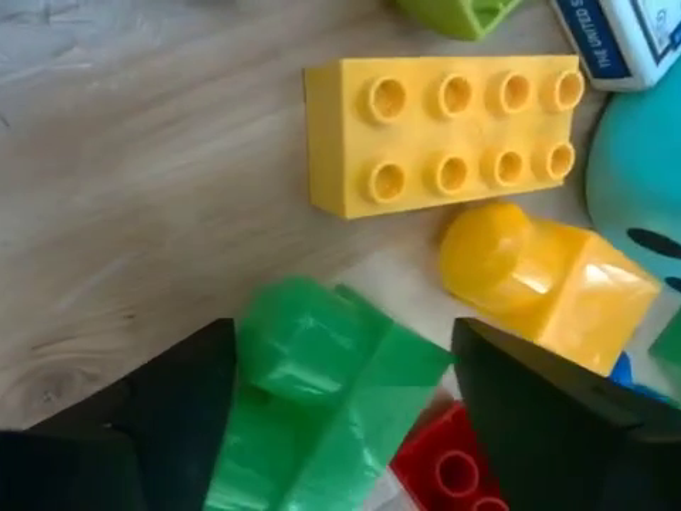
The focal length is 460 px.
Question: How far is the green brick at <321, 383> from the end effector fingertips? Use m. Tell me briefly.
Answer: 0.019 metres away.

